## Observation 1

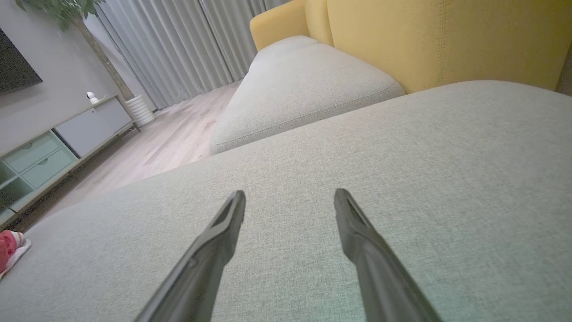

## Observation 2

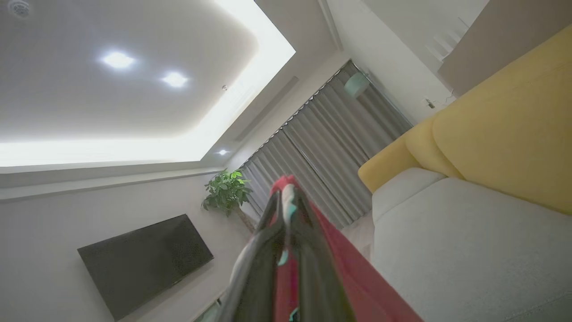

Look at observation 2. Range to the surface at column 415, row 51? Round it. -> Close to 1.42 m.
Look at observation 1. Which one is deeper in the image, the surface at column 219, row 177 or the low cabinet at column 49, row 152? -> The low cabinet at column 49, row 152 is the more distant one.
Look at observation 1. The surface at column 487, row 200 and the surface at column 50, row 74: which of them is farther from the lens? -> The surface at column 50, row 74 lies farther out.
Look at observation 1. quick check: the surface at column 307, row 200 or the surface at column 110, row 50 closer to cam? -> The nearer one is the surface at column 307, row 200.
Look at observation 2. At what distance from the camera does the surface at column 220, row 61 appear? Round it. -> I'd say 2.46 m.
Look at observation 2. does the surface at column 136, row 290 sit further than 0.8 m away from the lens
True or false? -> true
